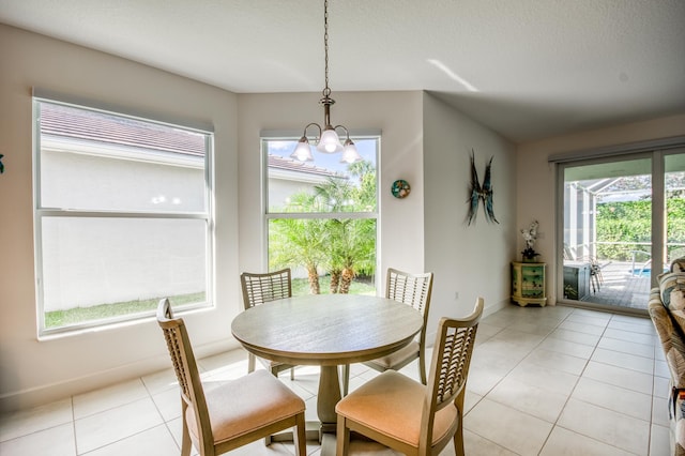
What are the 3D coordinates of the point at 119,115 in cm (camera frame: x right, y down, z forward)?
(-190, -96, 253)

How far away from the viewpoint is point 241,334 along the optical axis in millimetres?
1475

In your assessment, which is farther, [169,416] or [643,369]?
[643,369]

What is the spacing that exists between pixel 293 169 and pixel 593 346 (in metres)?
3.69

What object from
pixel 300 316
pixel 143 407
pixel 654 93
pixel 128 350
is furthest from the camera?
pixel 654 93

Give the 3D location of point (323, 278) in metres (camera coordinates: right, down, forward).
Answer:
(-0.21, 0.57, 3.32)

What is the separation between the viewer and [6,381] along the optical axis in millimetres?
2082

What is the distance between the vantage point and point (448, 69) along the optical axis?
8.87 feet

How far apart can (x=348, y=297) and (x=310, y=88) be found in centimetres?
216

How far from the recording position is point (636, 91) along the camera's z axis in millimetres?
3146

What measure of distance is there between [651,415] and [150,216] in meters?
4.12

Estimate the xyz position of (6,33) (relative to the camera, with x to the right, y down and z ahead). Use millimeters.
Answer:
(-2352, -1362, 2090)

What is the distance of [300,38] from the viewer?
2225mm

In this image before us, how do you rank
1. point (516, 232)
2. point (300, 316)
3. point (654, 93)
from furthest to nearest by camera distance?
point (516, 232) > point (654, 93) > point (300, 316)

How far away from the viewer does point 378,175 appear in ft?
10.6

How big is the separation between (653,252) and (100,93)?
6.49 metres

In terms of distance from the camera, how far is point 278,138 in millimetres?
3191

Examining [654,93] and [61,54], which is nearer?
[61,54]

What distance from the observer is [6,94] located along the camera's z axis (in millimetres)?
2098

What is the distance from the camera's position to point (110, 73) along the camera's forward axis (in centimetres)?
248

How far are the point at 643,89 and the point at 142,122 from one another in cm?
498

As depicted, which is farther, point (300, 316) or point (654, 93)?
point (654, 93)

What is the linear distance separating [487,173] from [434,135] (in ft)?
4.56
